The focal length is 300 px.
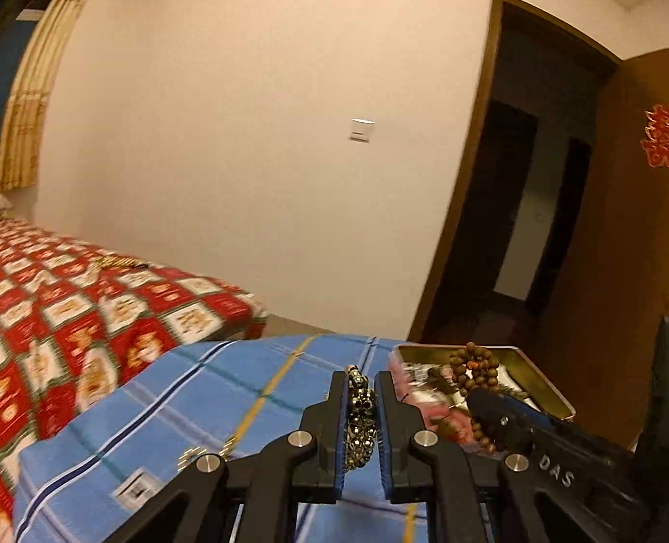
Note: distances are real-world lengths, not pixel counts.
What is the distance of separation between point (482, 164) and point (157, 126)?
8.904 ft

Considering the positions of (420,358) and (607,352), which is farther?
(607,352)

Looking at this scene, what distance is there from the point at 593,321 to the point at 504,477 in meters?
1.470

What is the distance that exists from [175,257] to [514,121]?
3.143 metres

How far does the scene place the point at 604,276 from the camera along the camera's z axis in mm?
956

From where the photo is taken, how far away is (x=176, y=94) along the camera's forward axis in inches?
48.95

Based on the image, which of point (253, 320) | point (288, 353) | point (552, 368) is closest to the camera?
point (288, 353)

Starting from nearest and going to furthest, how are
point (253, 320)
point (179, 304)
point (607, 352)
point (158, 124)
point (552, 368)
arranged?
point (179, 304), point (253, 320), point (607, 352), point (552, 368), point (158, 124)

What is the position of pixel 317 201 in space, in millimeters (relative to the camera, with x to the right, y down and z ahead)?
(-79, -313, 1307)

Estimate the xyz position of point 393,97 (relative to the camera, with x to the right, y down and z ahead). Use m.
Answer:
(0.236, -0.764, 1.125)

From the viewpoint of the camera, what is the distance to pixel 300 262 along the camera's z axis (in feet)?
4.593

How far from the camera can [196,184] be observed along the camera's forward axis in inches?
53.75

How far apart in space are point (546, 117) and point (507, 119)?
1.607 ft

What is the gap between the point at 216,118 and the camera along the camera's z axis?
4.133ft

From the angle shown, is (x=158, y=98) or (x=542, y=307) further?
(x=542, y=307)

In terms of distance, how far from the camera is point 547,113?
7.294 feet

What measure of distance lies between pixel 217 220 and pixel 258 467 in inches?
58.58

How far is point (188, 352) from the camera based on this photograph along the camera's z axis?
0.968 feet

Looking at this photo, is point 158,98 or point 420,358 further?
point 158,98

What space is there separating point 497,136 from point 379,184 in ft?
6.823

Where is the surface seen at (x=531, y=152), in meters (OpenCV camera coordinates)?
(1.950, -1.288, 2.394)

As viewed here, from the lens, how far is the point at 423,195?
1.226 meters

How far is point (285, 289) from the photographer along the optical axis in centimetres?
145.0
